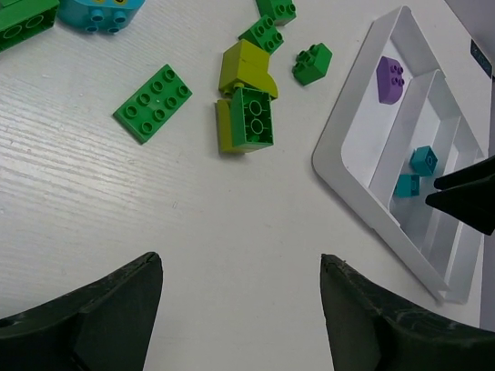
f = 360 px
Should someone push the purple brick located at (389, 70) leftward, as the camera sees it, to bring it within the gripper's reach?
Yes
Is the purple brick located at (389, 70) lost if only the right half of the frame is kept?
No
